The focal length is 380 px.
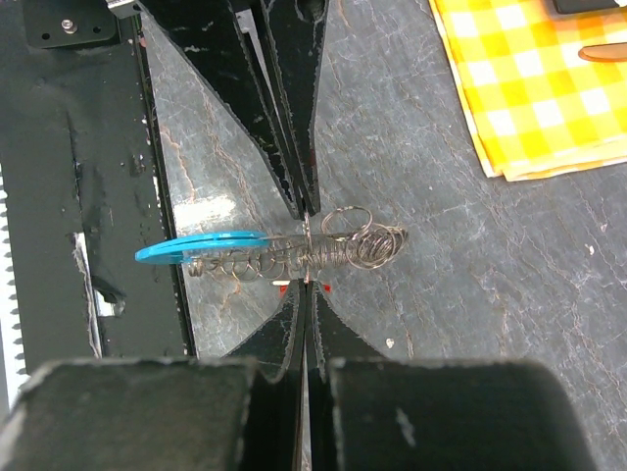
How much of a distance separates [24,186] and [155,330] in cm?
15.3

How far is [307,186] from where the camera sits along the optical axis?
13.8cm

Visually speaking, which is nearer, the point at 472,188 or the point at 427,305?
the point at 427,305

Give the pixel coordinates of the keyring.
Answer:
(345, 253)

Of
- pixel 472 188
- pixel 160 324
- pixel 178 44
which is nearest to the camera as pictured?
pixel 178 44

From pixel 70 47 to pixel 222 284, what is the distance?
0.237m

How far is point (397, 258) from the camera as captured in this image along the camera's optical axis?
31.8 centimetres

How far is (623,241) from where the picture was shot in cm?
34.2

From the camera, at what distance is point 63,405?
0.031 m

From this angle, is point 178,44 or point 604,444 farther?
point 604,444

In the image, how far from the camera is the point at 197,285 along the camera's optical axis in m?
0.300

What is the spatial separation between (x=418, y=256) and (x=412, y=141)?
0.334ft

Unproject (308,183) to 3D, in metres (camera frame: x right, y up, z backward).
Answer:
(-0.001, 0.019, -0.137)

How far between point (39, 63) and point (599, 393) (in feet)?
1.774

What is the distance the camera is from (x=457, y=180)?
13.22 inches

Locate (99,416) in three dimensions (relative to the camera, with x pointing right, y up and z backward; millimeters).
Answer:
(-17, -15, -31)

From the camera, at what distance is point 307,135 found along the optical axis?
0.121 meters

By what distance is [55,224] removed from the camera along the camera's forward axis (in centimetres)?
29.4
